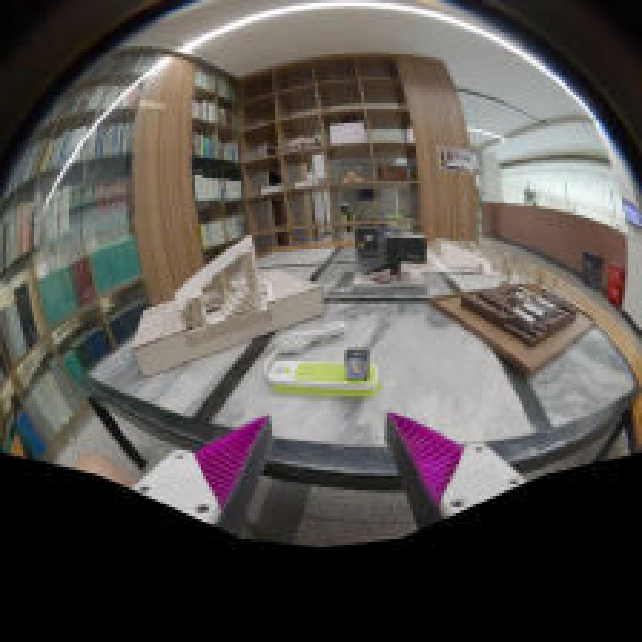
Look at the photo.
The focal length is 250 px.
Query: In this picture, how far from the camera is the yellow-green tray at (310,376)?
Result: about 1.4 ft
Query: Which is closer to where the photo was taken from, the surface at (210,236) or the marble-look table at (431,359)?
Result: the marble-look table at (431,359)
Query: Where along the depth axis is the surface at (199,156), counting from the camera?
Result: about 6.3 ft
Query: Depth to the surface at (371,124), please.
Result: about 8.7 ft
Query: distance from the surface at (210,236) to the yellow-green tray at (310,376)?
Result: about 7.7 ft
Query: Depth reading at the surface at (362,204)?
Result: about 20.5 ft
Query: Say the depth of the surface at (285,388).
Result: about 1.4 ft
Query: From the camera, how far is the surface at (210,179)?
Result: about 7.0 ft
